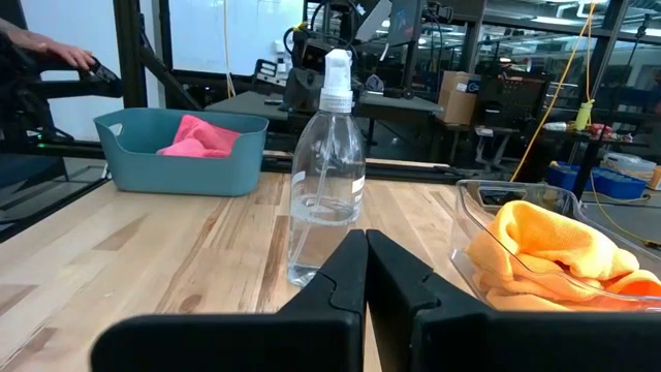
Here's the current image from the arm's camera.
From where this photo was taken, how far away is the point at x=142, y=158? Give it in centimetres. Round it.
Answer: 54 cm.
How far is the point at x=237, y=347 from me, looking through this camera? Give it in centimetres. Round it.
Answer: 4 cm.
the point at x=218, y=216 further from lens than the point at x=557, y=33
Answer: No.
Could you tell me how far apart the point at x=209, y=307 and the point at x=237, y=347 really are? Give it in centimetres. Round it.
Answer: 34 cm.
